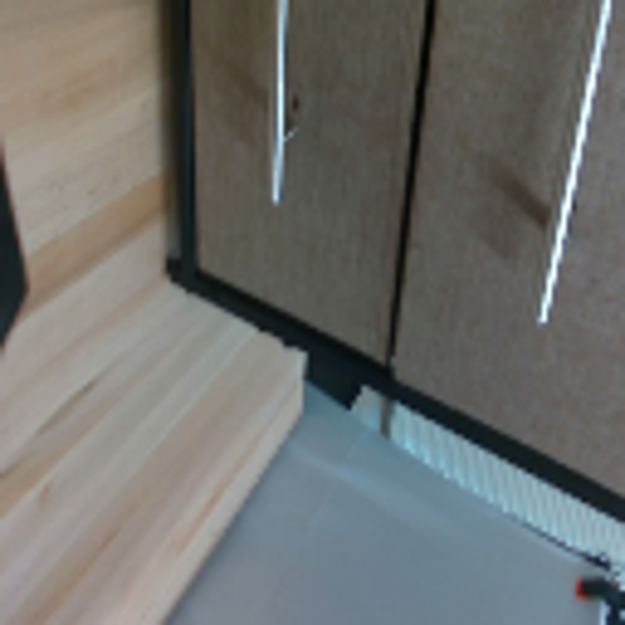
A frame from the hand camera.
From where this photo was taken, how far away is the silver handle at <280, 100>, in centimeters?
45.8 cm
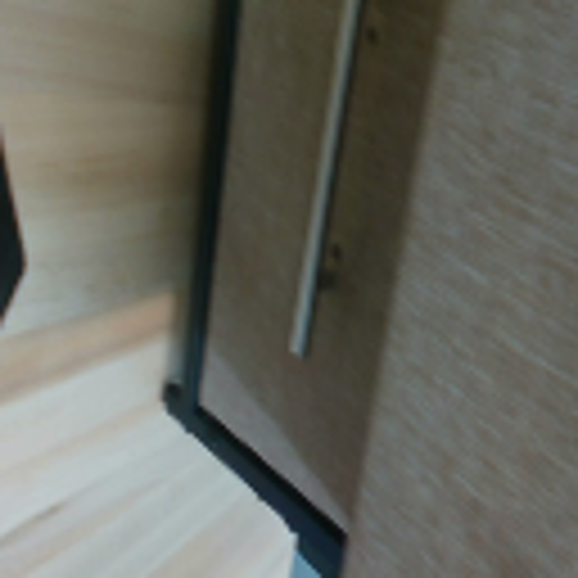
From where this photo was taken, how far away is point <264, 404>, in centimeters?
42.6 cm
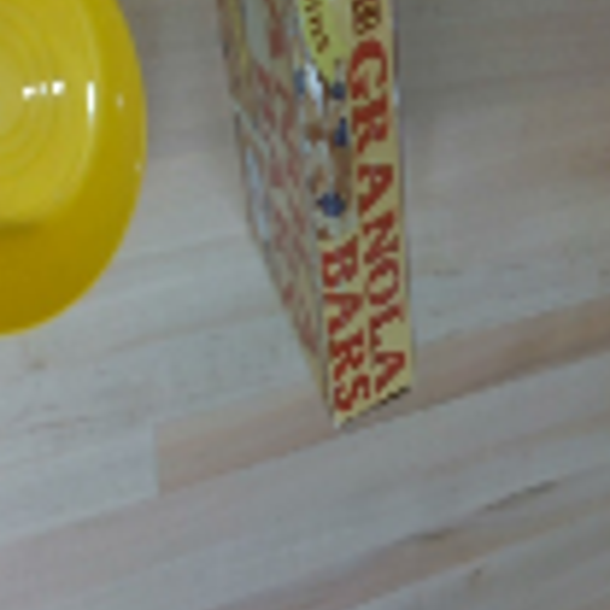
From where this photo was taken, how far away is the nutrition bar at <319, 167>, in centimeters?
23.7 cm
